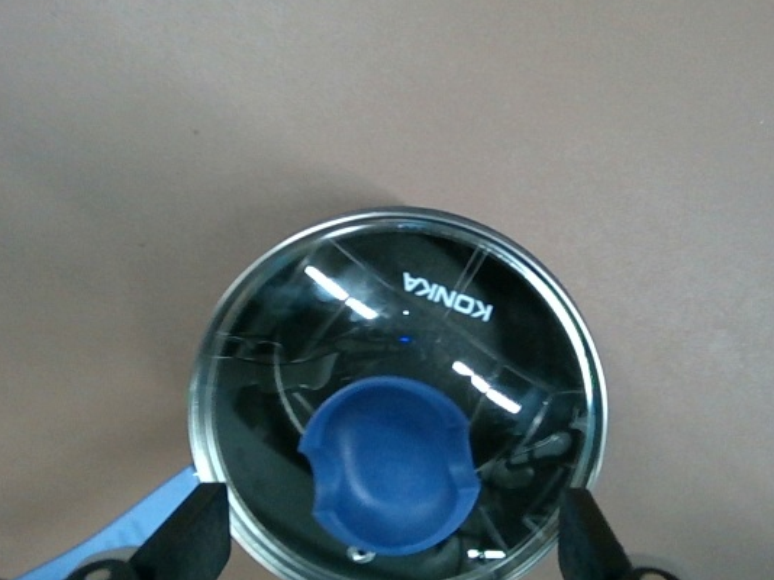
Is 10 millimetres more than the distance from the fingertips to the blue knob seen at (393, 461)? no
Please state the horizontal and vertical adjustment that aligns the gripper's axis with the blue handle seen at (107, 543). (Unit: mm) left: 127; down: 44
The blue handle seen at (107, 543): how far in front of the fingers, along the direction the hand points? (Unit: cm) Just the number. 6.8
